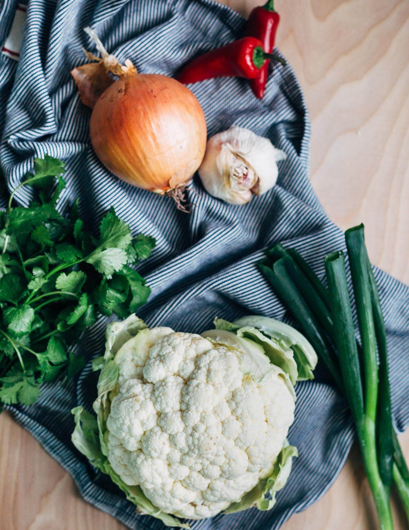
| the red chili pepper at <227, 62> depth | 54.9 centimetres |
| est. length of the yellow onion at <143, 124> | 13.3 centimetres |
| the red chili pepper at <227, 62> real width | 2.4 centimetres |
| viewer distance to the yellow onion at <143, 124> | 50.6 centimetres |
